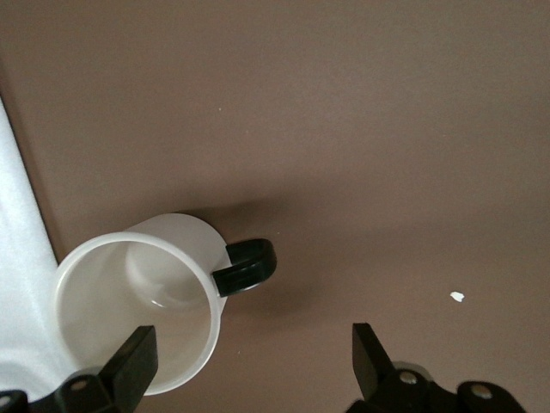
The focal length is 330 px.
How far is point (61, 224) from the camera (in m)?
0.260
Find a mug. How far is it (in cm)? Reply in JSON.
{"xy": [165, 273], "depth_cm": 26.3}
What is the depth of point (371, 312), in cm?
26.6
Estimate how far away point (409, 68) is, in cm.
23.6
